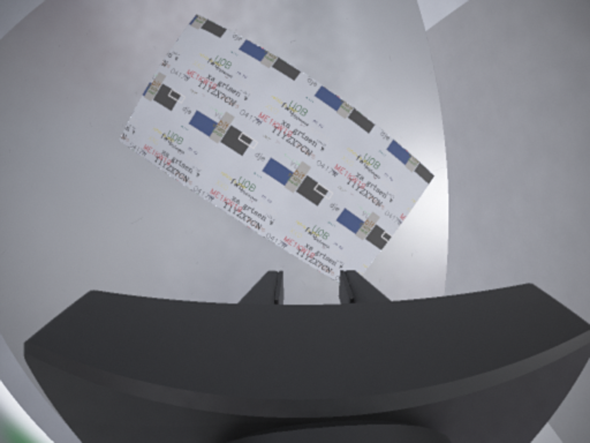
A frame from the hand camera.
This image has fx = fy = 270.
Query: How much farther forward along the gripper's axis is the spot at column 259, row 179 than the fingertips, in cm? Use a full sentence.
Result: Projected onto the approach axis, the distance from the fingertips to the spot at column 259, row 179 comes to 8.8 cm.
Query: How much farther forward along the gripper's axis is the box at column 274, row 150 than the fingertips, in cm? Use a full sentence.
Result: Projected onto the approach axis, the distance from the fingertips to the box at column 274, row 150 comes to 8.8 cm.
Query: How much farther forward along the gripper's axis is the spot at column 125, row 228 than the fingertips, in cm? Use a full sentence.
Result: Projected onto the approach axis, the distance from the fingertips to the spot at column 125, row 228 comes to 14.2 cm.
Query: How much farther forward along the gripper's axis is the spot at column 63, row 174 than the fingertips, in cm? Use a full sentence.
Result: Projected onto the approach axis, the distance from the fingertips to the spot at column 63, row 174 comes to 13.6 cm.
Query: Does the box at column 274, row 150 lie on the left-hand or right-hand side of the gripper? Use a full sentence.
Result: The lateral correction needed for the box at column 274, row 150 is to the left.
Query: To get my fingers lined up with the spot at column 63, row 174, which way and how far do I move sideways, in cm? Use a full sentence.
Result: I need to move sideways to line up with the spot at column 63, row 174, and the move is 30.3 cm left.
